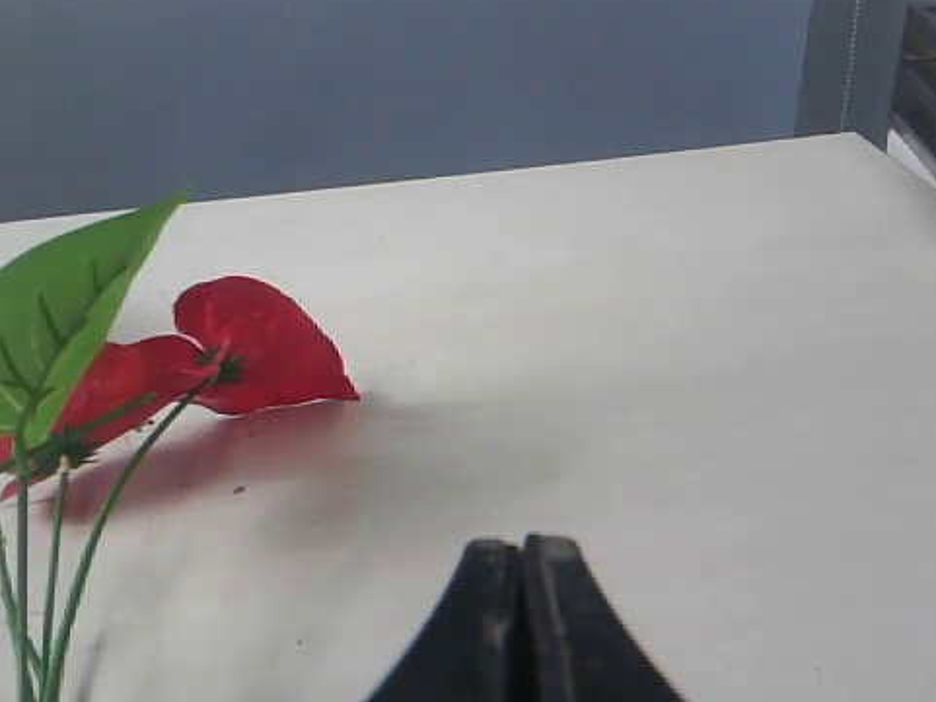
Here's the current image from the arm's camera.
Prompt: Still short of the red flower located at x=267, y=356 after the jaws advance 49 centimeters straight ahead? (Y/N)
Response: N.

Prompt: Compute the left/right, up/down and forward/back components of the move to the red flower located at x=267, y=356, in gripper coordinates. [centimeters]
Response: Left by 10.7 centimeters / down by 7.4 centimeters / forward by 28.5 centimeters.

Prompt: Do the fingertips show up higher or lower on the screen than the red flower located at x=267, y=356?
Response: Lower.

